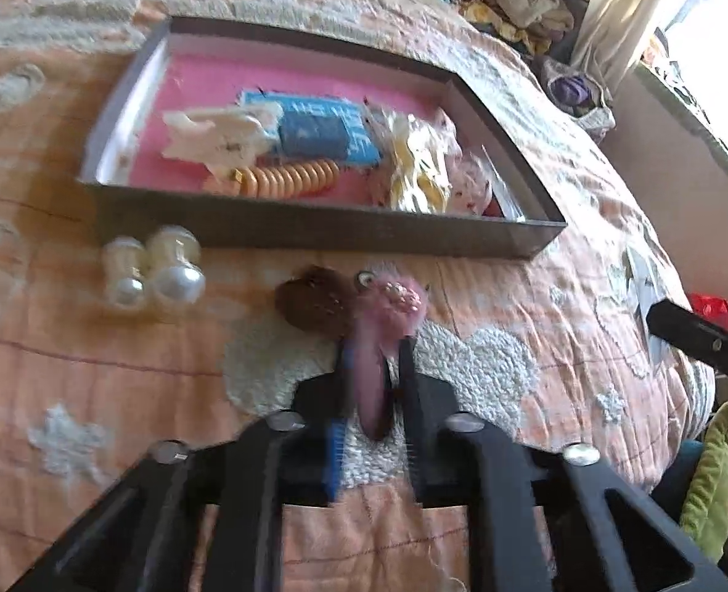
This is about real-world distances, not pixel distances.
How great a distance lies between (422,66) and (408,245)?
0.791ft

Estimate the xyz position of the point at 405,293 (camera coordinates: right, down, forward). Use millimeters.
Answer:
(20, -1, 178)

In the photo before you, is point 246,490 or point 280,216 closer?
point 246,490

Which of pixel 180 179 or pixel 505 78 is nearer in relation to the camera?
pixel 180 179

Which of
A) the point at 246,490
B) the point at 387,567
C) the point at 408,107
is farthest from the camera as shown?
the point at 408,107

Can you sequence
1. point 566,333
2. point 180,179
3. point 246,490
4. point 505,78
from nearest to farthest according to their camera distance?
point 246,490 < point 180,179 < point 566,333 < point 505,78

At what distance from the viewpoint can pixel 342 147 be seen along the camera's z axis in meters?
0.22

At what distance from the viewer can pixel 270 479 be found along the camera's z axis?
0.192ft

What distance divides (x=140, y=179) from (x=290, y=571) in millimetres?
208

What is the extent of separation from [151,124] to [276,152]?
9.2 centimetres

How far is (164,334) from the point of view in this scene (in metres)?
0.15

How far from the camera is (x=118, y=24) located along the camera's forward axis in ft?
0.82

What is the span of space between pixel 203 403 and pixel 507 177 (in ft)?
0.92

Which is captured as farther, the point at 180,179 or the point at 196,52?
the point at 196,52

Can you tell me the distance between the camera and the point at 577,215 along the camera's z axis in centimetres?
34.5

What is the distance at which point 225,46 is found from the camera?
0.27 meters

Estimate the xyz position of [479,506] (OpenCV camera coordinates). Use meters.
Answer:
(0.018, 0.035, 0.053)

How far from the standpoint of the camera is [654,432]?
24.0 cm

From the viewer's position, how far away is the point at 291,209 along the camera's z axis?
16.4cm

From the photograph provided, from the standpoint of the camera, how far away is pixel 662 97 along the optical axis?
3.746ft

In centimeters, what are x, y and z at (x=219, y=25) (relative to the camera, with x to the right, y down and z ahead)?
(-12.9, -23.1, 25.2)

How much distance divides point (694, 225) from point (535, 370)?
5.365ft

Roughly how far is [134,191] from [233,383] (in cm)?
9.1
